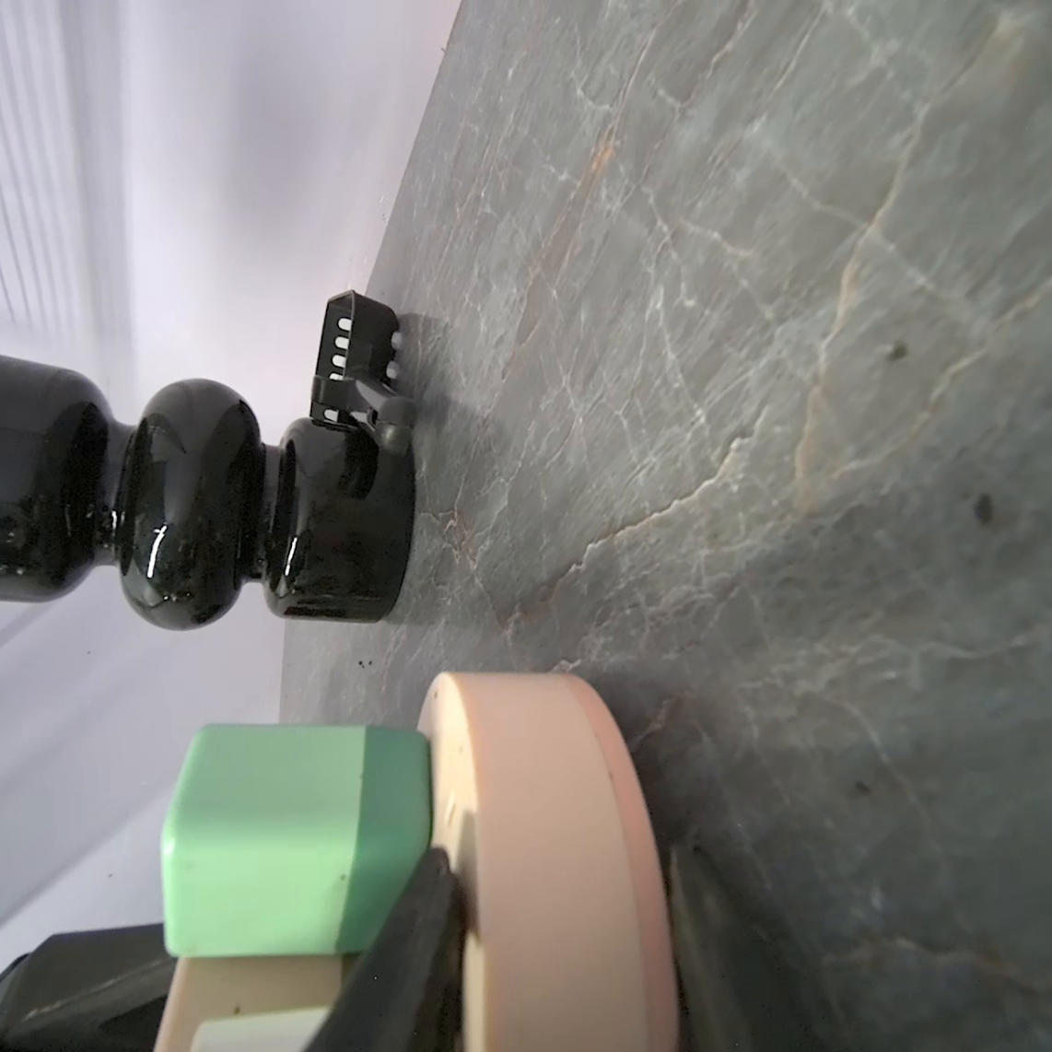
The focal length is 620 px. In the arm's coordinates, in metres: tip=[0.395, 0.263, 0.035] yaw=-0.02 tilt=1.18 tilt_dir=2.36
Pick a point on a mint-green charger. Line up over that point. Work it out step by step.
Mint-green charger: at (289, 841)
Going straight down, the gripper lands at: (697, 867)
Error right in the image: about -0.024 m
Error up in the image: about 0.006 m
Image right, in the arm's axes = (cos(yaw), sin(yaw)) = (cos(-0.02), sin(-0.02)) = (1.000, -0.020)
Image up, in the arm's axes = (-sin(yaw), cos(yaw)) = (0.020, 1.000)
Move = error right * image right + error up * image up = -0.024 * (1.000, -0.020) + 0.006 * (0.020, 1.000) = (-0.024, 0.006) m
Target = tip + move = (0.395, 0.263) + (-0.024, 0.006) = (0.371, 0.269) m
Length of the move = sqrt((-0.024)^2 + 0.006^2) = 0.025 m
Lined up to begin with (within 0.02 m)? 0.025 >= 0.02, so no
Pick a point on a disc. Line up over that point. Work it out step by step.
Disc: at (557, 861)
Going straight down, the gripper lands at: (697, 867)
Error right in the image: about 0.017 m (measured parallel to the ground, though from here the point appears left of the landing spot)
Error up in the image: about 0.008 m
Image right, in the arm's axes = (cos(yaw), sin(yaw)) = (cos(-0.02), sin(-0.02)) = (1.000, -0.020)
Image up, in the arm's axes = (-sin(yaw), cos(yaw)) = (0.020, 1.000)
Move = error right * image right + error up * image up = 0.017 * (1.000, -0.020) + 0.008 * (0.020, 1.000) = (0.017, 0.008) m
Target = tip + move = (0.395, 0.263) + (0.017, 0.008) = (0.412, 0.271) m
Length of the move = sqrt(0.017^2 + 0.008^2) = 0.019 m
Lined up to begin with (within 0.02 m)? 0.019 < 0.02, so yes
